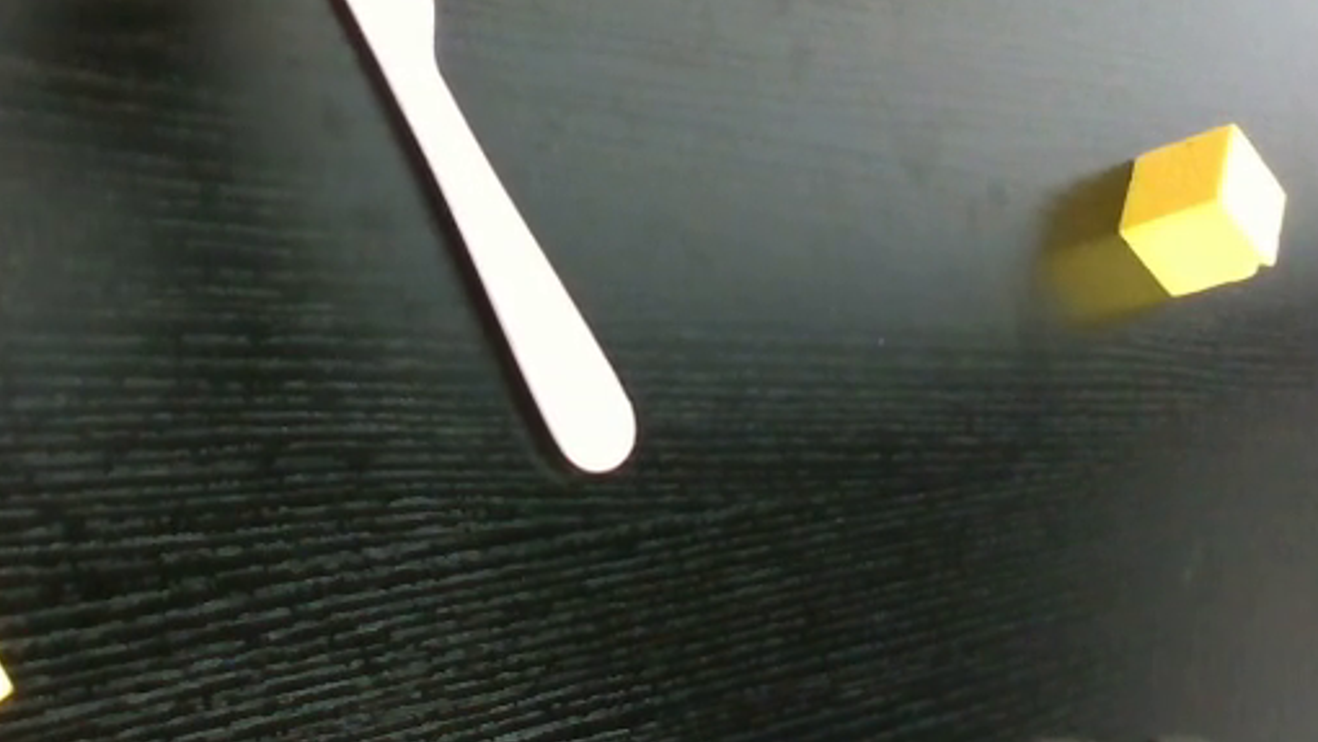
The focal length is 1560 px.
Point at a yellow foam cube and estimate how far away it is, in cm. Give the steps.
Pixel: (1205, 197)
Edge pixels: (1178, 145), (1228, 283)
Apparent size = √((1228 - 1178)² + (283 - 145)²) = 147 px
True size ≈ 5.3 cm
Distance from the camera = focal length · true size / apparent size = 1560 · 5.3 / 147 = 56.2 cm
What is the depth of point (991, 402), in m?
0.48
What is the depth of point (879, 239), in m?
0.46
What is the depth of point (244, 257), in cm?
32.4
